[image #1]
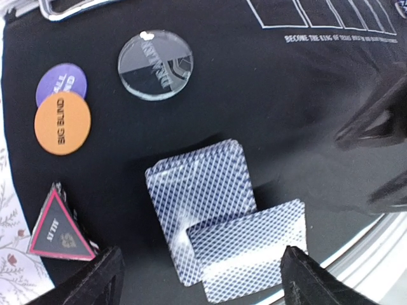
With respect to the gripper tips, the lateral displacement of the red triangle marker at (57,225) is 11 centimeters left.
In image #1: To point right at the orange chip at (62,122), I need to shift 11 centimeters left and 5 centimeters up.
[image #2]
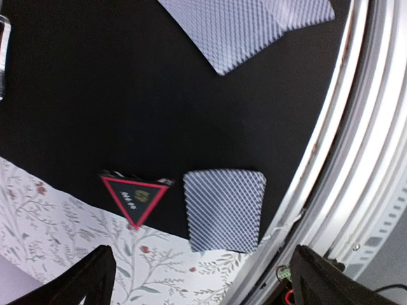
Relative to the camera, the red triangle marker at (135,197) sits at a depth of 18 centimeters.
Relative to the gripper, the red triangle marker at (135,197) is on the left.
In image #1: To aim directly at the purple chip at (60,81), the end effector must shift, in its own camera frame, up.
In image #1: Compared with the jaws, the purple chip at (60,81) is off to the left.
